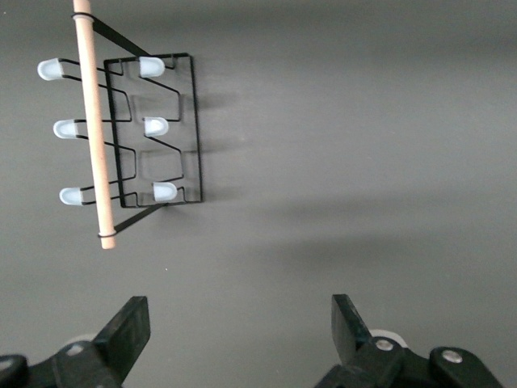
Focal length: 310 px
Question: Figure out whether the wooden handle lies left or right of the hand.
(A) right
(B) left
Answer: (B)

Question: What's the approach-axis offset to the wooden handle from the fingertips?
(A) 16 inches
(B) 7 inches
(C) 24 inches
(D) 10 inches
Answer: (B)

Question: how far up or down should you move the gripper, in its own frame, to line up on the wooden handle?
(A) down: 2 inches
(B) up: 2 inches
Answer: (B)

